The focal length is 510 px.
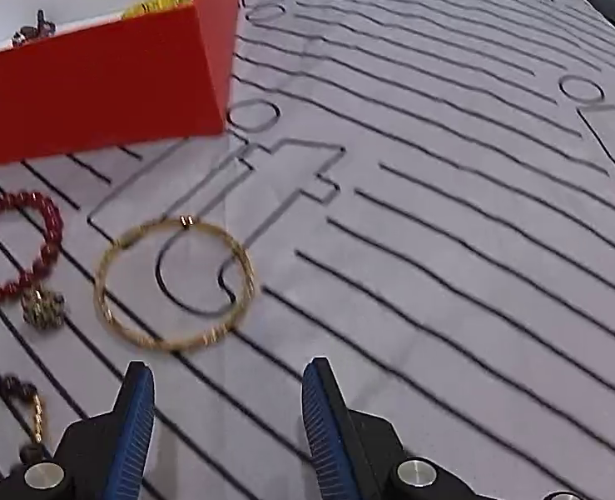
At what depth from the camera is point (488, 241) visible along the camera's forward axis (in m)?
0.18

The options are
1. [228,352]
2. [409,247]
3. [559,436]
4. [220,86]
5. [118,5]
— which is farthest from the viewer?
[118,5]

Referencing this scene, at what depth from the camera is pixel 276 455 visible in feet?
0.46

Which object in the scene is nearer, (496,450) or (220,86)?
(496,450)

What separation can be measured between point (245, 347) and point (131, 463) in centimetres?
7.8

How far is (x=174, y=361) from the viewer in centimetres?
16.3

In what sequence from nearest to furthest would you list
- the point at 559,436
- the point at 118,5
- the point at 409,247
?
1. the point at 559,436
2. the point at 409,247
3. the point at 118,5

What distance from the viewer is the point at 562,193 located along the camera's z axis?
19.5cm

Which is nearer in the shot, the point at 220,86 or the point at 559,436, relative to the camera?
the point at 559,436

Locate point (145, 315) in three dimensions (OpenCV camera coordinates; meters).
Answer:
(-0.057, 0.023, 0.175)

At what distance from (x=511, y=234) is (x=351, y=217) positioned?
62mm

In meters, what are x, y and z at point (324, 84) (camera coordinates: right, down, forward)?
(0.010, -0.083, 0.252)

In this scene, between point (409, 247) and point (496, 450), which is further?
point (409, 247)

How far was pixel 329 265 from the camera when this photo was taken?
18.3 cm

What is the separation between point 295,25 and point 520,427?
0.26 m

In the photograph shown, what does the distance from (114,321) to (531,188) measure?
0.17 m

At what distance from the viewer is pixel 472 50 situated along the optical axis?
0.878 ft

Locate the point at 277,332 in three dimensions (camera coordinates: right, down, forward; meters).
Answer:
(-0.010, 0.027, 0.167)

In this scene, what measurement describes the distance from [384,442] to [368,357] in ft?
0.22

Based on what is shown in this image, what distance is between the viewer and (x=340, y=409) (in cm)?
9.9

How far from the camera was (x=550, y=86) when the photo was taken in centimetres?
24.3

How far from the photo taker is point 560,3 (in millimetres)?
319

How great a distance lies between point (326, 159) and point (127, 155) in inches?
3.64
